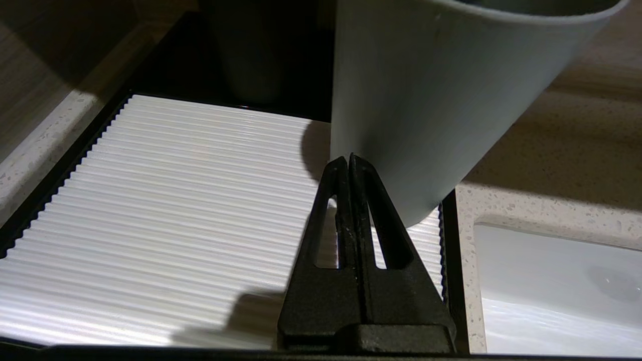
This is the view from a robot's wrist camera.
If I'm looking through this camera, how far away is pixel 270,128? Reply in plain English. I'd say 7.8 in.
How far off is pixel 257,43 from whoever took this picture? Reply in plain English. Estimated at 6.9 in.
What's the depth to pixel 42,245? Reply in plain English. Its depth is about 5.8 in.
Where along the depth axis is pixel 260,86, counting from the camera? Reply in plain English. Roughly 7.8 in.
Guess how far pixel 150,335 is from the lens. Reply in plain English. Roughly 5.0 in from the viewpoint.
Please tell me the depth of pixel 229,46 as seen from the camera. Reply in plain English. Depth: 7.0 in.
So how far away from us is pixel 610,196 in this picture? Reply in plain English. The depth is 10.4 in.
